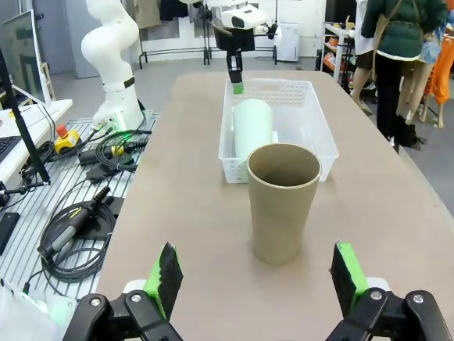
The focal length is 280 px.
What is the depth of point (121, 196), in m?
0.697
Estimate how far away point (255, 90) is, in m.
0.678
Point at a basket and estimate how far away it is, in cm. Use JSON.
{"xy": [299, 121], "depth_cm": 72.6}
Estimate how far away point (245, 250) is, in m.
0.409
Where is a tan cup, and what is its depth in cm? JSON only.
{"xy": [284, 170], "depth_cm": 37.4}
